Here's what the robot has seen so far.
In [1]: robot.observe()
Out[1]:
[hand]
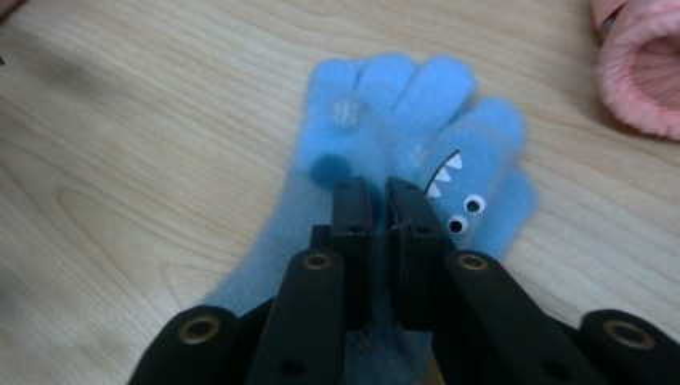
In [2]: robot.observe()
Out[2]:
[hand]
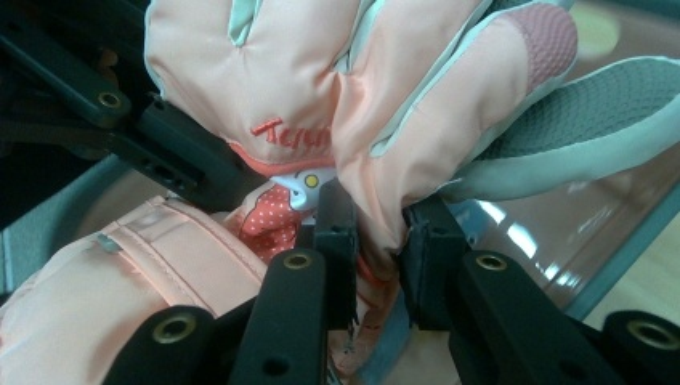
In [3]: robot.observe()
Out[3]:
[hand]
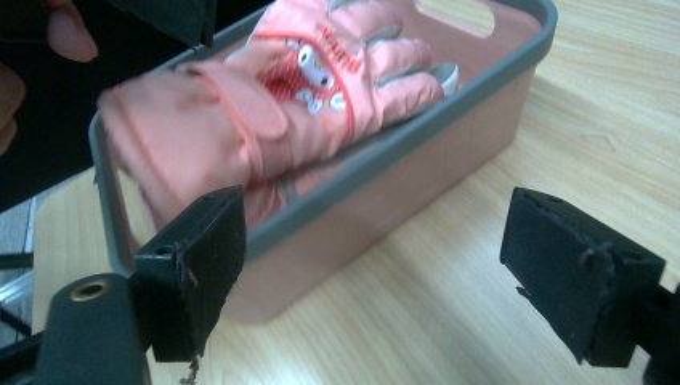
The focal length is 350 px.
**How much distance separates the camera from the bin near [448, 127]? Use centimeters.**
Around 18.4 cm

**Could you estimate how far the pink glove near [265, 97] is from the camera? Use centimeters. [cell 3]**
Around 16.5 cm

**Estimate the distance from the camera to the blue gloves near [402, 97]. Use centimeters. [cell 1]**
Around 10.8 cm

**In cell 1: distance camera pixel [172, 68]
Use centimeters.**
Around 15.9 cm

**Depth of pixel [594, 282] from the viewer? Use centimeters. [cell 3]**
Around 6.4 cm

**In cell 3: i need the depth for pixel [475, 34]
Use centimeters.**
Around 25.0 cm

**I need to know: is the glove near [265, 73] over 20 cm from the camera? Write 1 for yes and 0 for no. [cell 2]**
0

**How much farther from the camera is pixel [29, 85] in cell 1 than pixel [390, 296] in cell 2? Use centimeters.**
6.3 cm

